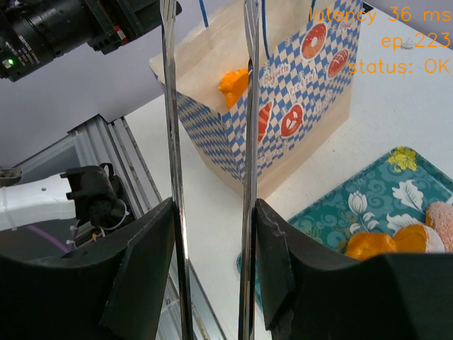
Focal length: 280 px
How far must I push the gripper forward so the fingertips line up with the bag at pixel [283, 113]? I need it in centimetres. 22.5 cm.
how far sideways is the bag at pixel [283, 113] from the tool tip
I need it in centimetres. Right by 8.3 cm.
